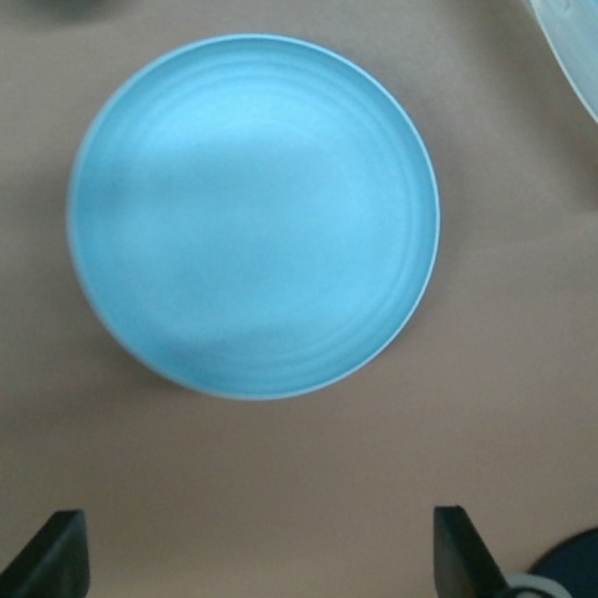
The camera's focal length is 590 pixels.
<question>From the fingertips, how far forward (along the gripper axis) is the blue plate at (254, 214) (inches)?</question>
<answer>7.2 in along the approach axis.</answer>
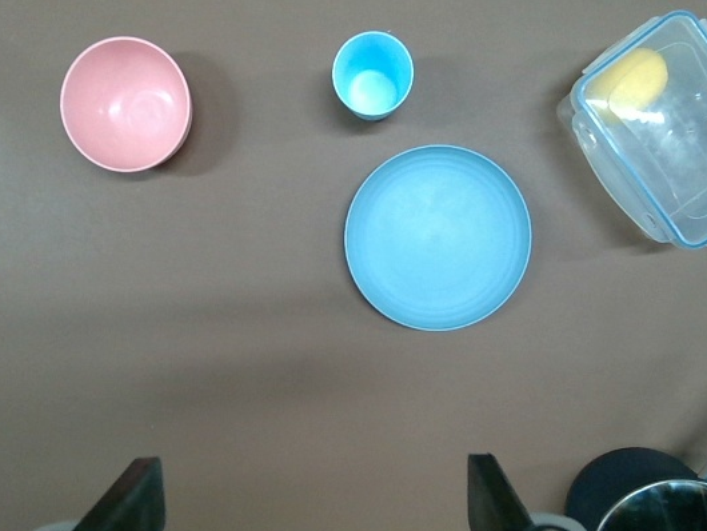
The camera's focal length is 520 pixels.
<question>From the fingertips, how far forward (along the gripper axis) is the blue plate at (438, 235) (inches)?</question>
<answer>16.3 in along the approach axis.</answer>
